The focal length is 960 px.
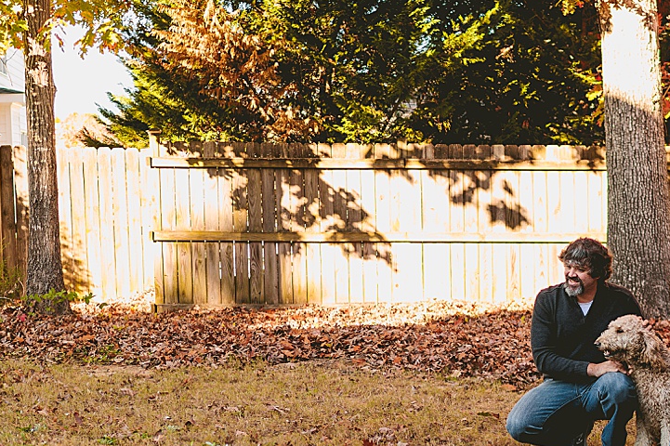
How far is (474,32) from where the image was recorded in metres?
13.2

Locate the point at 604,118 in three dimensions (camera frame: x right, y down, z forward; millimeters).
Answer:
(2940, -1140, 10762)

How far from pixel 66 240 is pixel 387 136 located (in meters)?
4.72

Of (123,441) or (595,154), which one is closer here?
(123,441)

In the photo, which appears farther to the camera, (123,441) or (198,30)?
(198,30)

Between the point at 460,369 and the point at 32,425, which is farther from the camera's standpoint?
the point at 460,369

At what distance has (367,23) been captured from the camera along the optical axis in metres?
13.6

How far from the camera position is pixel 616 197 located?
415 inches

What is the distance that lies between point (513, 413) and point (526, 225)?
21.3ft

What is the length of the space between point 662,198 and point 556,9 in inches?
161

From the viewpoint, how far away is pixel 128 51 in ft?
43.5

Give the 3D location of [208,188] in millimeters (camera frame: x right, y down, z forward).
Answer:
(-1535, -421, 11579)

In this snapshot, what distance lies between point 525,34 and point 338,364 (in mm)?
6508

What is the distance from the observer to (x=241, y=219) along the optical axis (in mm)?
11658

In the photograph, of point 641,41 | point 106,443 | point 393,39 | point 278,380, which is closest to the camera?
point 106,443

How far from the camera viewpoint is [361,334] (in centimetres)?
998

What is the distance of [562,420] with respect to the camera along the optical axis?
577cm

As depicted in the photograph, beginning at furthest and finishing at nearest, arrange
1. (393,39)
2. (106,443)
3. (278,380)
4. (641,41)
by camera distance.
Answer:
(393,39) > (641,41) > (278,380) > (106,443)

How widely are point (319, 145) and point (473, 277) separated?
255cm

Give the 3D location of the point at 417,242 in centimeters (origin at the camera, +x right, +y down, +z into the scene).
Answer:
(102, 25, 1200)

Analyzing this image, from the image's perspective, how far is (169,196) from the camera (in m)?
11.5

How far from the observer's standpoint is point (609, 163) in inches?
418

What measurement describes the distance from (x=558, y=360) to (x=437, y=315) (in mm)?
5435
